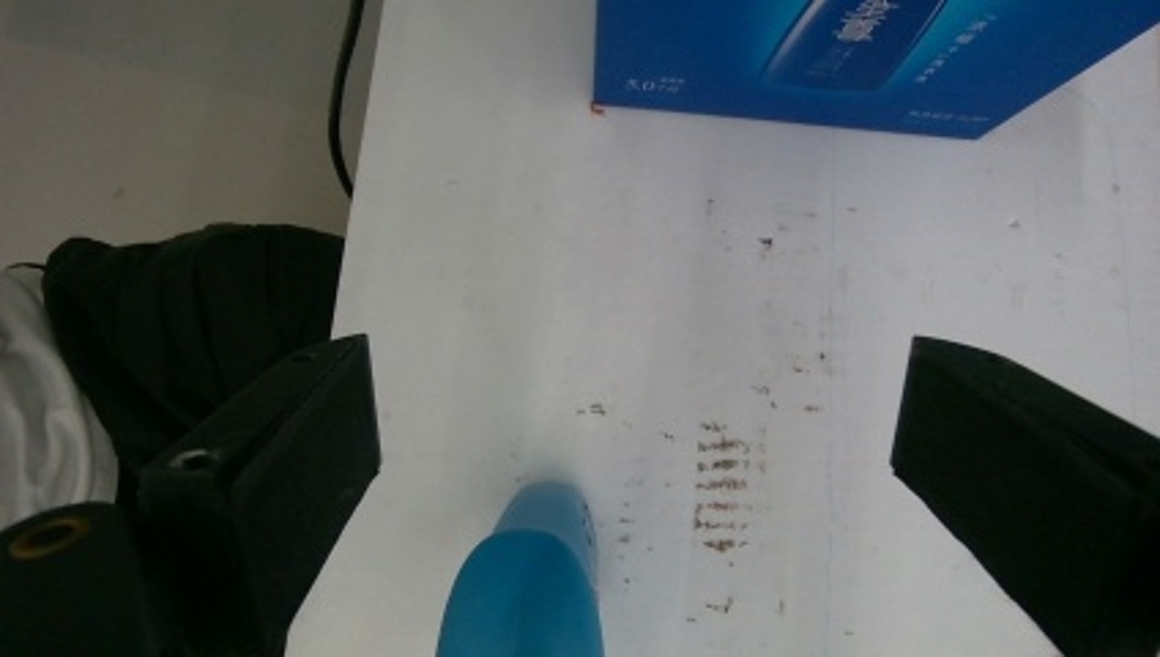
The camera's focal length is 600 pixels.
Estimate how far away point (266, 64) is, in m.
1.10
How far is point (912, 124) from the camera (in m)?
0.36
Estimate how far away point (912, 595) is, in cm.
33.3
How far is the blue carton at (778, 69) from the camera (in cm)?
30.2
